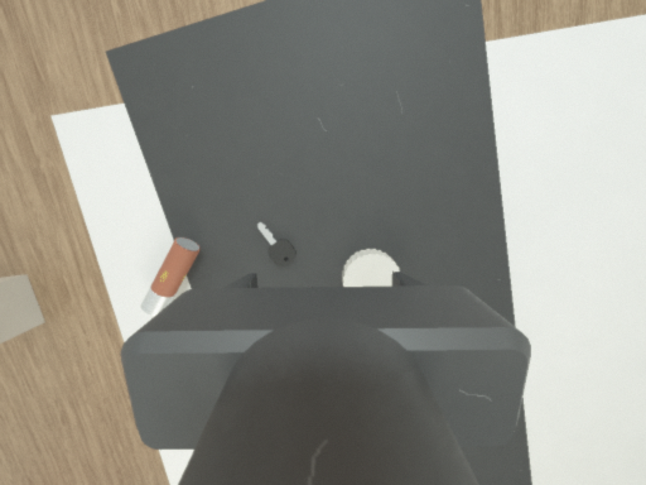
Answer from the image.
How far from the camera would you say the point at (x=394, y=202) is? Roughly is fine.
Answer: 9 inches
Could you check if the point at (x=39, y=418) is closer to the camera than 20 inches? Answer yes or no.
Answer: no
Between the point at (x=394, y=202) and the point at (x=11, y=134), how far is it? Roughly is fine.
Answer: 58 inches
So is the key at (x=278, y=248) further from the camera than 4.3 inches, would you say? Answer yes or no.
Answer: yes
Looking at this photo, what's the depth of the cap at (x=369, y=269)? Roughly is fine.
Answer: 9 inches
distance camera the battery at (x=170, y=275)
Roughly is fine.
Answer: 9 inches
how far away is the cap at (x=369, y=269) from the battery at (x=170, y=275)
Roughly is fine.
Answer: 6 inches
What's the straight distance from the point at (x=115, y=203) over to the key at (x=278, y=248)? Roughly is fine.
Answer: 6 inches
